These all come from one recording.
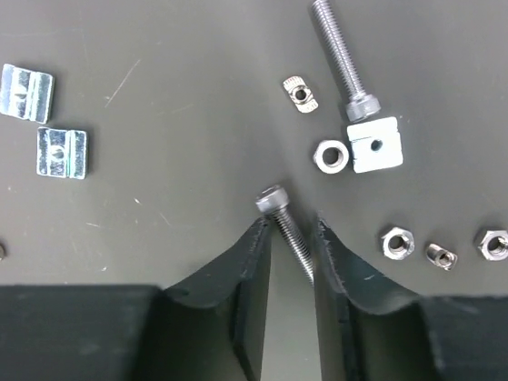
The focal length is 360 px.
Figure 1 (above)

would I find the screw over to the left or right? right
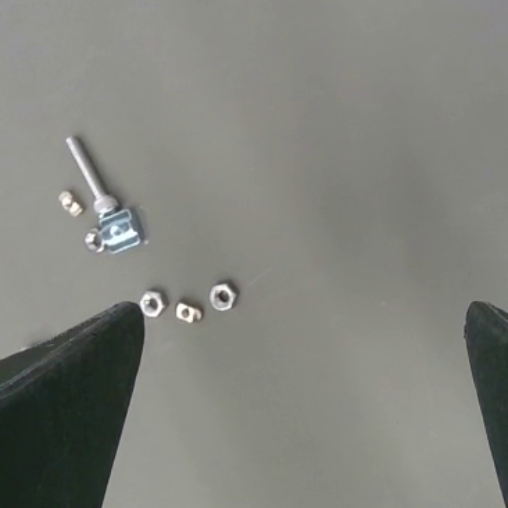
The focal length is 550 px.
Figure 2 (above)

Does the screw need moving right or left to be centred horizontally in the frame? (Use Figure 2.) right
